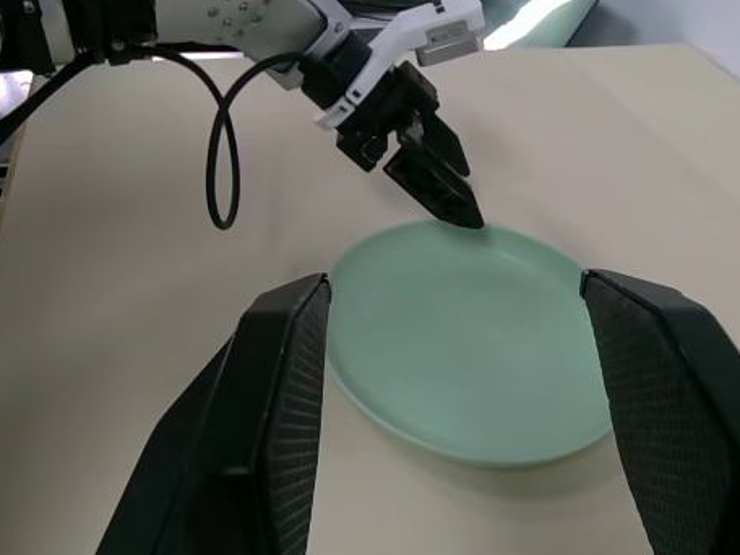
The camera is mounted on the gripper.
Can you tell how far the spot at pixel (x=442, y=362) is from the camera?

About 37.1 centimetres

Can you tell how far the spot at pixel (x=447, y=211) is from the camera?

About 43.0 centimetres

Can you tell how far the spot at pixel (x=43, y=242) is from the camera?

About 41.8 centimetres

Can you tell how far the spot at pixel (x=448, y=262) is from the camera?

About 43.0 centimetres

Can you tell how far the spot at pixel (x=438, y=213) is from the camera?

About 43.2 centimetres

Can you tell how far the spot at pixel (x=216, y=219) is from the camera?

About 42.9 centimetres

